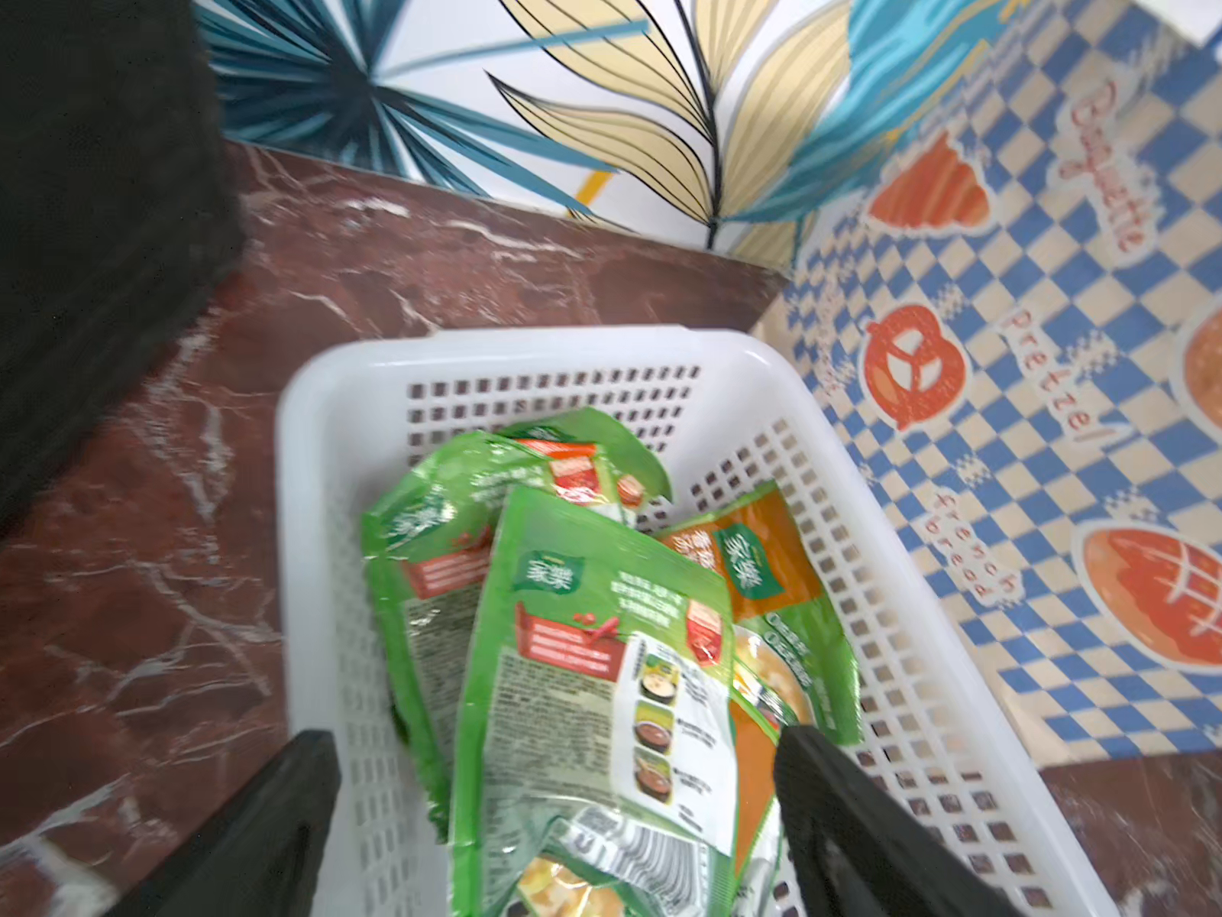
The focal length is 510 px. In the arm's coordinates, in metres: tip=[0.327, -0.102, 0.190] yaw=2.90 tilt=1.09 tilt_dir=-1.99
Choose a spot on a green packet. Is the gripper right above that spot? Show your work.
Green packet: pixel (599, 772)
Where the gripper would land: (462, 783)
Gap right in the image ≈ 0.049 m
Gap up in the image ≈ 0.005 m
Image right, in the arm's axes = (cos(yaw), sin(yaw)) = (cos(2.90), sin(2.90)) = (-0.971, 0.239)
Image up, in the arm's axes = (-sin(yaw), cos(yaw)) = (-0.239, -0.971)
Move = gap right · image right + gap up · image up = 0.049 · (-0.971, 0.239) + 0.005 · (-0.239, -0.971) = (-0.049, 0.007) m
New position = tip + move = (0.327, -0.102) + (-0.049, 0.007) = (0.278, -0.095) m
Distance to move = √((-0.049)² + 0.007²) = 0.049 m
Lined up (within 0.02 m)? 0.049 ≥ 0.02, so no
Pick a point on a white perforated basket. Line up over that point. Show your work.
White perforated basket: pixel (706, 393)
Where the gripper would land: (462, 783)
Gap right in the image ≈ 0.118 m
Gap up in the image ≈ 0.178 m
Image right, in the arm's axes = (cos(yaw), sin(yaw)) = (cos(2.90), sin(2.90)) = (-0.971, 0.239)
Image up, in the arm's axes = (-sin(yaw), cos(yaw)) = (-0.239, -0.971)
Move = gap right · image right + gap up · image up = 0.118 · (-0.971, 0.239) + 0.178 · (-0.239, -0.971) = (-0.157, -0.145) m
New position = tip + move = (0.327, -0.102) + (-0.157, -0.145) = (0.170, -0.247) m
Distance to move = √((-0.157)² + (-0.145)²) = 0.214 m
Already lined up (within 0.02 m)? 0.214 ≥ 0.02, so no
